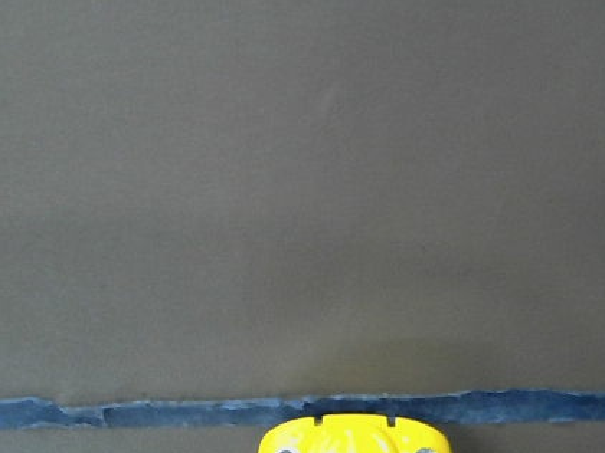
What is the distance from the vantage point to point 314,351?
0.544 feet

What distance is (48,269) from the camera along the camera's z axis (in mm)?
164

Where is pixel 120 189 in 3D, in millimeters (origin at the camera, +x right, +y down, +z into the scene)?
(-42, -9, 157)

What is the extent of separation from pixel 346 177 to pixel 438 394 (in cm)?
6.0

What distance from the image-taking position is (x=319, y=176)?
0.503 ft

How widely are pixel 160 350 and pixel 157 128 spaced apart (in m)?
0.055

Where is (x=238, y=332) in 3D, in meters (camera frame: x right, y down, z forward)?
(-0.016, 0.026, 0.166)

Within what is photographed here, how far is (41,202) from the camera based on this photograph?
0.159m

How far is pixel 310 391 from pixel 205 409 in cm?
2.7

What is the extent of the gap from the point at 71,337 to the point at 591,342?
5.01 inches

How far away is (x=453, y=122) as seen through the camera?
14.8cm

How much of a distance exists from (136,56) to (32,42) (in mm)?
23

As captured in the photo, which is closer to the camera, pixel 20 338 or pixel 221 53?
pixel 221 53

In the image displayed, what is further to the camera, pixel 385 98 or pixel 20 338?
pixel 20 338

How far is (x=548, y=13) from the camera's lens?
14.0cm

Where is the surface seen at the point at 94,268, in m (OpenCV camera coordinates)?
(-0.050, 0.010, 0.163)

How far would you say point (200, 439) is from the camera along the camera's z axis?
0.175 m

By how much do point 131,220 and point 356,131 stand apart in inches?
2.23

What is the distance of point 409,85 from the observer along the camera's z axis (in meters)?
0.146

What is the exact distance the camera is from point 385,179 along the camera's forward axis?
152 mm
